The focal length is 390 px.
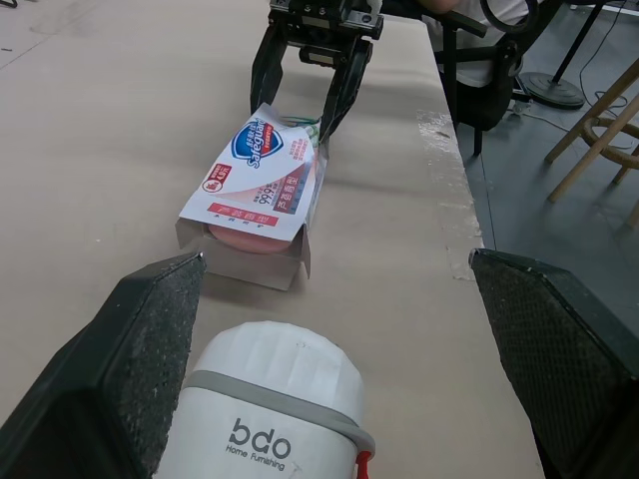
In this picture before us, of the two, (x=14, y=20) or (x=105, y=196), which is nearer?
(x=105, y=196)

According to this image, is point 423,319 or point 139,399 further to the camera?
point 423,319

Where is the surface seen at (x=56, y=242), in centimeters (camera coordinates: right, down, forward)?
(-14.2, 0.2, 20.7)

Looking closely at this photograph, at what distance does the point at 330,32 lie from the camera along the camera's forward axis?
0.254 meters

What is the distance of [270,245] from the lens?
0.182 metres

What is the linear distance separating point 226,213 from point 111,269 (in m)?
0.070

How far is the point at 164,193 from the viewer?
0.801ft

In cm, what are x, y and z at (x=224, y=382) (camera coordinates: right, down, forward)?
(-3.2, 4.8, 12.9)

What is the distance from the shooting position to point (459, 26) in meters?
0.907

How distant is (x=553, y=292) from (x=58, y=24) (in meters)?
0.498

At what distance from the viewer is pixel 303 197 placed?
201 mm

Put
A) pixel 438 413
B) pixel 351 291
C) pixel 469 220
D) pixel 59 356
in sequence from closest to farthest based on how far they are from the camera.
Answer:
1. pixel 59 356
2. pixel 438 413
3. pixel 351 291
4. pixel 469 220

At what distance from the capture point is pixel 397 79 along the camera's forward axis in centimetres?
39.9

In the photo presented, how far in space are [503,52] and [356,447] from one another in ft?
3.905

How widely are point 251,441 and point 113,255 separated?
0.137 metres

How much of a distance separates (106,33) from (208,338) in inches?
14.34

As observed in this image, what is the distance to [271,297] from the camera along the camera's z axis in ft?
0.662

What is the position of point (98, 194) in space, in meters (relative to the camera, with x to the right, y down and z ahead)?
(-0.135, -0.027, 0.235)

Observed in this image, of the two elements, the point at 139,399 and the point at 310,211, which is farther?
the point at 310,211

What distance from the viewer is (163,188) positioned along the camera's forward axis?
0.809ft

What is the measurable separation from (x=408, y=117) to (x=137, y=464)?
34.0 centimetres

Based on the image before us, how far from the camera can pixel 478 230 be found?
0.256 metres

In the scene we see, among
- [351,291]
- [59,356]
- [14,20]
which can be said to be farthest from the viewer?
[14,20]
